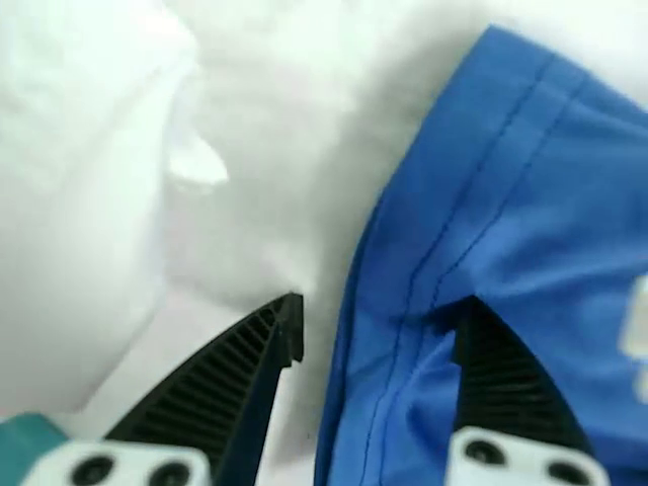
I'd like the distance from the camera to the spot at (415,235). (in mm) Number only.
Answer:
111
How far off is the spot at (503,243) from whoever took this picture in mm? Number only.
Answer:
112
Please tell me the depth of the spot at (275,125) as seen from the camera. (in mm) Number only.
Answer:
96
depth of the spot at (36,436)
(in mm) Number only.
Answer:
135
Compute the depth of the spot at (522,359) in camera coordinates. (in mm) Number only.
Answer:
96
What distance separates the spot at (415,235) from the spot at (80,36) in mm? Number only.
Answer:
81
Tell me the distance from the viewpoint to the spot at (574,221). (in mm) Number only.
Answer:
110
